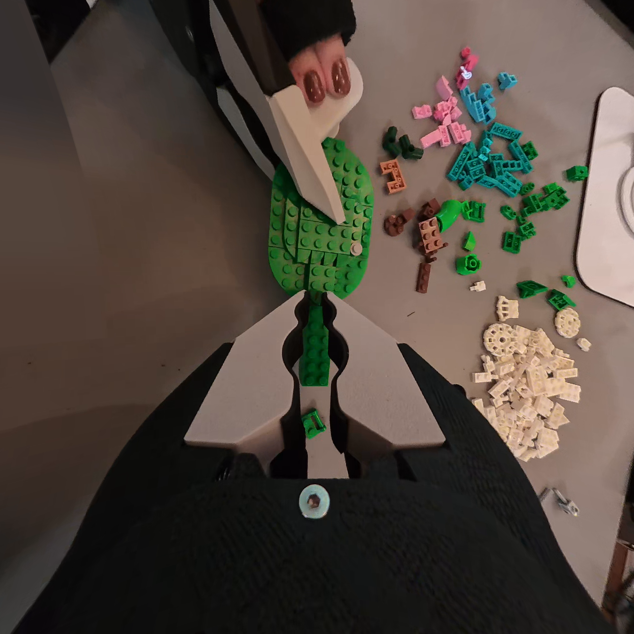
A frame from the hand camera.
<question>At what distance from the camera does the surface at (480, 290) appear in m? Return JSON.</question>
<answer>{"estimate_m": 0.228}</answer>
<question>Give me the range from the camera to the surface at (83, 490). [m] Return JSON.</question>
<answer>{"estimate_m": 0.153}</answer>
<question>Tell me the distance between the camera and the surface at (359, 400). [m] Return JSON.</question>
<answer>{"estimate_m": 0.075}</answer>
<question>Please give distance of the surface at (480, 290) from the surface at (83, 490). [m] Return JSON.</question>
<answer>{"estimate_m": 0.310}</answer>
<question>quick check: the surface at (396, 427) or the surface at (276, 235) closer to cam? Return JSON.</question>
<answer>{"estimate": "surface at (396, 427)"}</answer>
